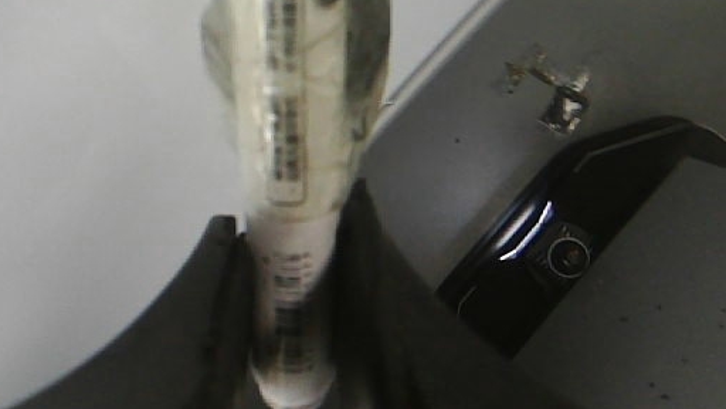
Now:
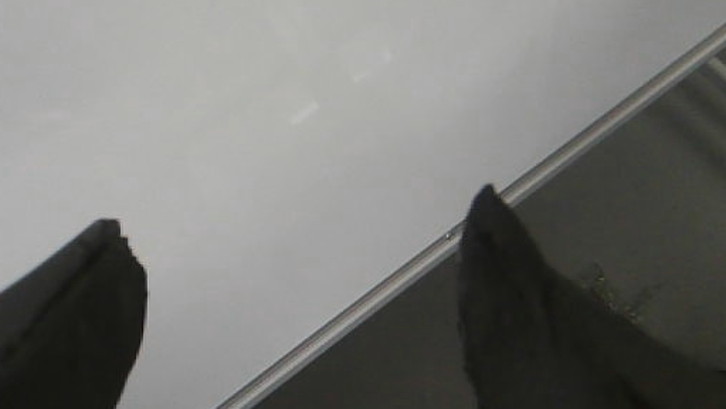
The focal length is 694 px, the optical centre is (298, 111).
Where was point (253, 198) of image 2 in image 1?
[162, 132]
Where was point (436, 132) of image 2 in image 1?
hidden
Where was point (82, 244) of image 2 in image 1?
on the gripper
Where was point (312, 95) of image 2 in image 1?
[202, 5]
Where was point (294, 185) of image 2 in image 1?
[206, 105]
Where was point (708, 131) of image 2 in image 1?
out of view
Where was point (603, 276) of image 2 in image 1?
[541, 53]
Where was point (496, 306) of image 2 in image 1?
on the gripper
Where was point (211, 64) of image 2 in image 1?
[63, 6]
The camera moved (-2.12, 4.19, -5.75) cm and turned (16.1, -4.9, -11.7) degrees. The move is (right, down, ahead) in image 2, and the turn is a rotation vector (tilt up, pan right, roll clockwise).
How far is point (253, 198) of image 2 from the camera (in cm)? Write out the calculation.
Same point in image 1: (162, 132)
Lens distortion: small
Without the rotation = (162, 132) rotated by (-16.1, 4.9, 11.7) degrees = (196, 308)
Shift in y = 308 - 198 = 110 px
Pixels from centre = 308 - 111 = 197 px
Depth = (focal length · move down - pixels from centre · move ahead) / shift = (694 · 4.19 - 197 · (-5.75)) / 110 = (2907.86 - (-1132.75)) / 110 = 4040.61 / 110 = 36.7 cm
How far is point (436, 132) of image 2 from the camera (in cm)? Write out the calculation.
Same point in image 1: hidden, so can't triangulate
Depth by eye ≈ 40.6 cm
